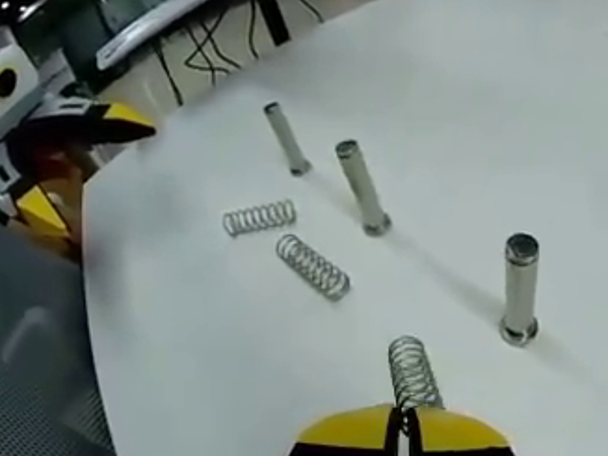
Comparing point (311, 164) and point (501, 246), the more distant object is point (311, 164).
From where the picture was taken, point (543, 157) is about 8.4 in away.
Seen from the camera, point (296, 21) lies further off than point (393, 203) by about 138.3 in.
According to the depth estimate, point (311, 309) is 8.1 in from the camera.
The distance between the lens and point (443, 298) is 7.0 in.
